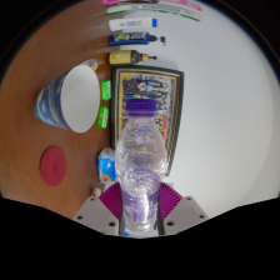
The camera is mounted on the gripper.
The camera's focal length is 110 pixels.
### Measure the straight-line distance from the white cup at x=69, y=98 to the round red lid at x=55, y=165. Use m.
About 0.172 meters

### In this image, which is closer: the white cup at x=69, y=98 or the round red lid at x=55, y=165?
The white cup

### Would you say the dark-framed tray at x=148, y=94 sits under 1.2 meters away from the camera? (yes/no)
Yes

### Which sits further from the lens, pixel x=210, y=81 or pixel x=150, y=58?
Pixel x=210, y=81

### Along the viewing direction, how far away is pixel x=100, y=153, in m?
About 0.424 meters

### How far does pixel x=65, y=113 lie from the point of view of this shot, in m?
About 0.093 meters

